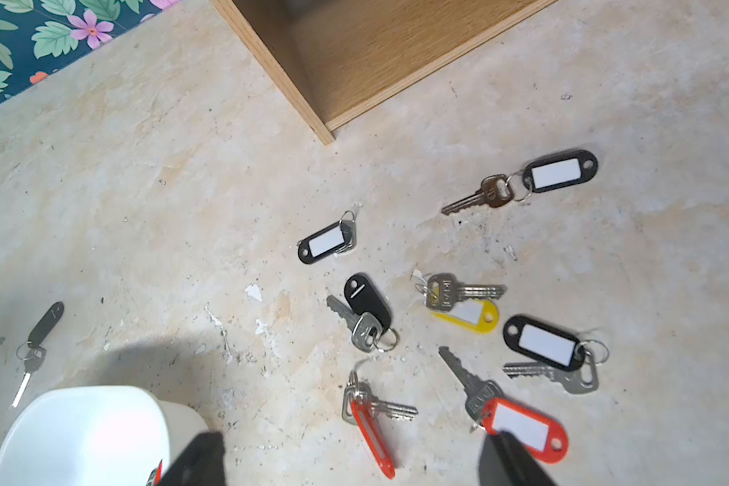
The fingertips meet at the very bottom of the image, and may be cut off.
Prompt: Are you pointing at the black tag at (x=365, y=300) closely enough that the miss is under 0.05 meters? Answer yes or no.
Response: no

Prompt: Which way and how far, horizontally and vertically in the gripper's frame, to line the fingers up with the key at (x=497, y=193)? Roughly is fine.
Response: 11 centimeters to the right, 5 centimeters down

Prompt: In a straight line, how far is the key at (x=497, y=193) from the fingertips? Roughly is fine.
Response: 26 centimeters

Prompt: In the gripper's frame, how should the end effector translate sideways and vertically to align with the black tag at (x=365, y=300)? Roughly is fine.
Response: 2 centimeters to the right, 12 centimeters down

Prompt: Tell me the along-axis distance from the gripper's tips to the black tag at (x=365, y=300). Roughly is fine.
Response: 20 centimeters

